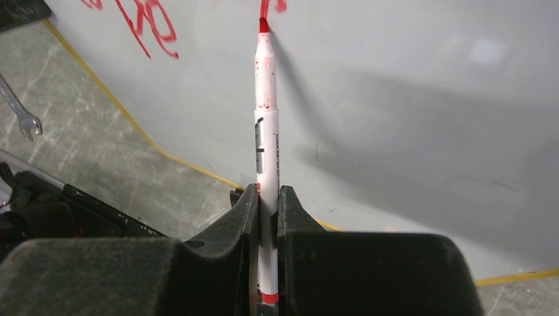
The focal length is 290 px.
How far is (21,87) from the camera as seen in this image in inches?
16.16

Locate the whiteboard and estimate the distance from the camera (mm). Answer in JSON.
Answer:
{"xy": [409, 99], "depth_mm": 109}

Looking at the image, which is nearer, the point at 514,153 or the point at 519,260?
the point at 514,153

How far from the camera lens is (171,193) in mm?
366

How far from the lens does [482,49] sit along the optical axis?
0.266 feet

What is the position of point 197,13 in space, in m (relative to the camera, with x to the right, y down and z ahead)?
(-0.036, -0.059, 0.118)

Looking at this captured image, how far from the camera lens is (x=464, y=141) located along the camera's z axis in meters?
0.11

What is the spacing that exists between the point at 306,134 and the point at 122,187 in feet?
1.08

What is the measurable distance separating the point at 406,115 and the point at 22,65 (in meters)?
0.53

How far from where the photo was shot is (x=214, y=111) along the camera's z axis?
186mm

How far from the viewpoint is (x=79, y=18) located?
0.16m

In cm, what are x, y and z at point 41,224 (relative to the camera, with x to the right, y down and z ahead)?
(-30.9, 8.6, 35.8)

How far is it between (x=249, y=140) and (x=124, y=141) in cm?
25.4

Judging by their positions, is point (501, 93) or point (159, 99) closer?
point (501, 93)

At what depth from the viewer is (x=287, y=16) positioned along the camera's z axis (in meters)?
0.10

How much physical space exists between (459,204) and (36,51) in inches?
20.92

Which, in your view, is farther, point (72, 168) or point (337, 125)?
point (72, 168)

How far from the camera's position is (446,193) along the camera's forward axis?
0.495ft
